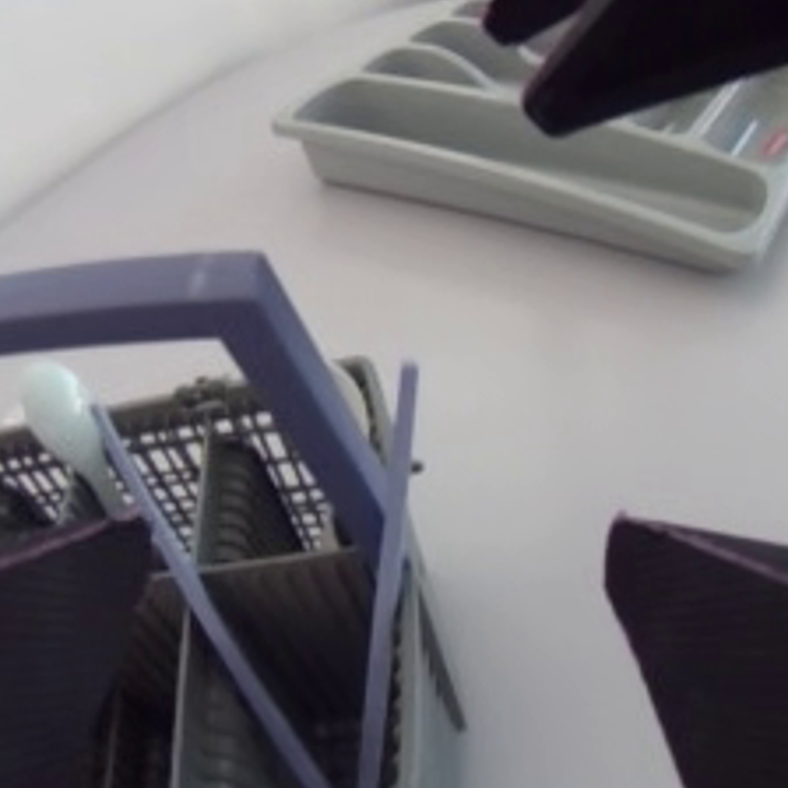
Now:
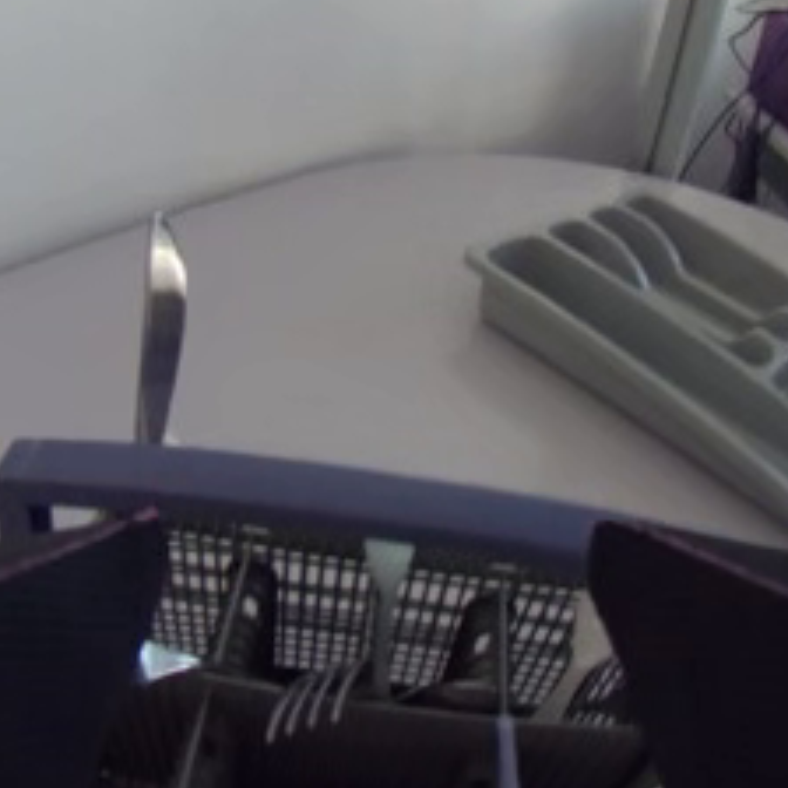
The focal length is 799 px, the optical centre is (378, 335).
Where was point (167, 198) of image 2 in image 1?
[26, 188]
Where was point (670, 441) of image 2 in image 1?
[536, 225]
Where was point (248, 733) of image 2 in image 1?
hidden
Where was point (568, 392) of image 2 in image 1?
[418, 216]
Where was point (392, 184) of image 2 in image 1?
[234, 94]
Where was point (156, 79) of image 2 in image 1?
out of view
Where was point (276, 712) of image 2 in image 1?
out of view
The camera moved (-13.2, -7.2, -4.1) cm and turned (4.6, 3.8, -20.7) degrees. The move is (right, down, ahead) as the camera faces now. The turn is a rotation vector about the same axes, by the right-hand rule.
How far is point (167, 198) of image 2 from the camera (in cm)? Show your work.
Same point in image 1: (26, 188)
Lens distortion: too large to triangulate
Depth ≈ 75.5 cm
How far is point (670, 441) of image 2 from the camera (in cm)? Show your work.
Same point in image 1: (536, 225)
Lens distortion: too large to triangulate
Depth ≈ 54.1 cm
